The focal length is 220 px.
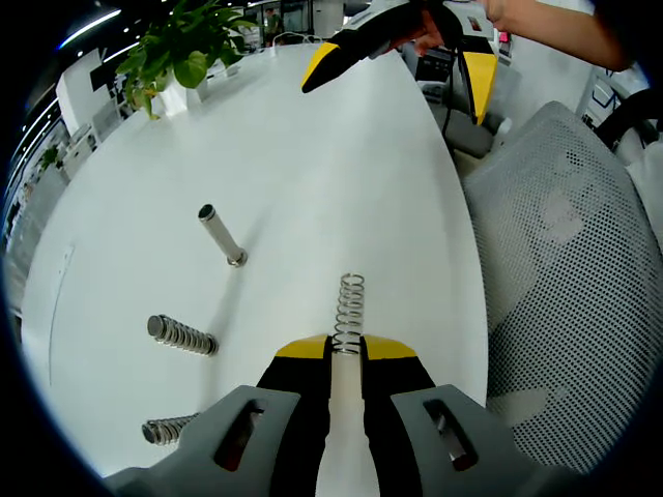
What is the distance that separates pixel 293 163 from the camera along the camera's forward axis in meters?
0.224

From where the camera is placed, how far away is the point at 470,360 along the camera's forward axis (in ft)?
0.394

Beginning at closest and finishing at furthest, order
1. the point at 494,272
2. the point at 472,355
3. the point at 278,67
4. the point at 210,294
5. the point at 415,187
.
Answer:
the point at 472,355 < the point at 210,294 < the point at 494,272 < the point at 415,187 < the point at 278,67

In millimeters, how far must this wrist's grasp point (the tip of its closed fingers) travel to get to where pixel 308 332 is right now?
30

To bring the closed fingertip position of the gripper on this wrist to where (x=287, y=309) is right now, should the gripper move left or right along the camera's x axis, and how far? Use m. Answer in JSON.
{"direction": "left", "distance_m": 0.039}

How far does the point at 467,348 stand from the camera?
0.412 feet

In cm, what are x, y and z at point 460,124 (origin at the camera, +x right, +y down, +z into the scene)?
(71.6, -70.2, 102.1)

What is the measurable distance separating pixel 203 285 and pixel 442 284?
186 millimetres

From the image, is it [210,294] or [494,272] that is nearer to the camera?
[210,294]

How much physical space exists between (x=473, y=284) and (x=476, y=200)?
0.101 metres

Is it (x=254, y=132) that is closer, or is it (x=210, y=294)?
(x=210, y=294)

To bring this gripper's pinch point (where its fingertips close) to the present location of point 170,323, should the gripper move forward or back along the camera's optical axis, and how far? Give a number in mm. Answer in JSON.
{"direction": "back", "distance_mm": 35}

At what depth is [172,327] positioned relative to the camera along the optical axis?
0.081 meters

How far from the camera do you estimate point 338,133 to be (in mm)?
261

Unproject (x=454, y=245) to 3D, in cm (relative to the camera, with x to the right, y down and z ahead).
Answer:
(9.9, 0.2, 17.2)

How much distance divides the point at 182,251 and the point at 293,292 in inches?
4.46

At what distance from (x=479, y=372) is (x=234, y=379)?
0.170 m

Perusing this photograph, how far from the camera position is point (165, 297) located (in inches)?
5.37

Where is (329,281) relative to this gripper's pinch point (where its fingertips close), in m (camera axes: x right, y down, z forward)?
(-0.010, -0.032, 0.037)

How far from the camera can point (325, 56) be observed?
116 mm

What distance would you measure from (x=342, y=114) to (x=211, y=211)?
27.0 centimetres

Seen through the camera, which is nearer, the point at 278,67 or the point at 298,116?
the point at 298,116

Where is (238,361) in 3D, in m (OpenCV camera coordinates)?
(-0.067, 0.079, 0.118)

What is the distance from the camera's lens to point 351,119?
0.286 meters

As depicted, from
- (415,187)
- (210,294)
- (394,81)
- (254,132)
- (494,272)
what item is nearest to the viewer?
(210,294)

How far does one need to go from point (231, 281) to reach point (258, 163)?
0.141 meters

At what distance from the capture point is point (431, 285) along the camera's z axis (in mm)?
153
